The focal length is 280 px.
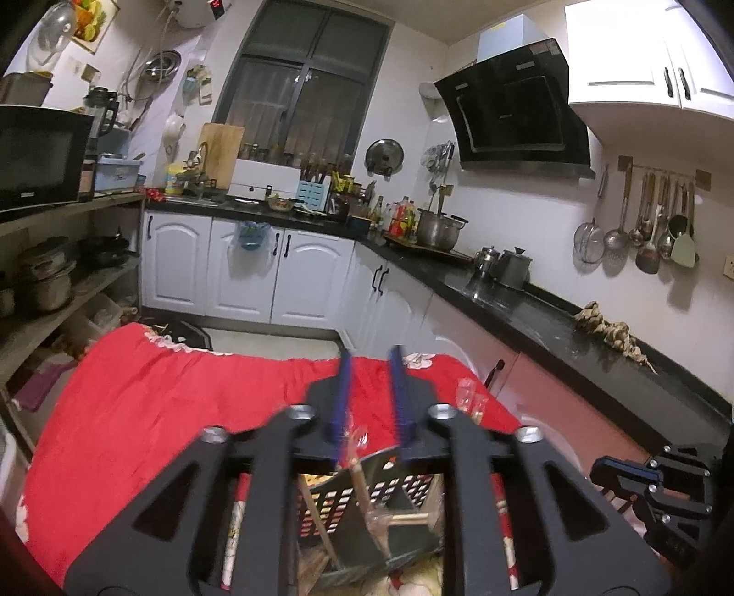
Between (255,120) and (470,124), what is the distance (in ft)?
5.073

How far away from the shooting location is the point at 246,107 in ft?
5.594

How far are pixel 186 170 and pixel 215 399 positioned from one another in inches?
69.79

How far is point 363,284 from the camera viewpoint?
146.1 cm

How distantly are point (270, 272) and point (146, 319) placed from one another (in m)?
0.840

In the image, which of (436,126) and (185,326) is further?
(436,126)

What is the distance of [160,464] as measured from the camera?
0.721 feet

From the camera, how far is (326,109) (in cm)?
187.7

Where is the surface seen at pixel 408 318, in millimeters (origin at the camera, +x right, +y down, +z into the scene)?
(155, 99, 1023)

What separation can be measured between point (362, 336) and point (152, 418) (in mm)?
1168

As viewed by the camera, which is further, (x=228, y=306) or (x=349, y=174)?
(x=349, y=174)

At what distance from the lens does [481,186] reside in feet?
4.840

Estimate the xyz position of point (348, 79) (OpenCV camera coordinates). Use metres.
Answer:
(-0.142, -1.723, 1.815)

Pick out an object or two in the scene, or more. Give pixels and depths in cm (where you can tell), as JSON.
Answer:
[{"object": "holder", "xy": [330, 500], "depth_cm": 18.6}, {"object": "sleeved chopstick", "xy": [358, 483]}]

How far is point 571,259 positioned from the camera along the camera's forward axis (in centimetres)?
92.7

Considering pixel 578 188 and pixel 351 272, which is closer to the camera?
pixel 578 188

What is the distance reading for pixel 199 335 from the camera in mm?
1397

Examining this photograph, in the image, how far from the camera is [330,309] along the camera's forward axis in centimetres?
173.4
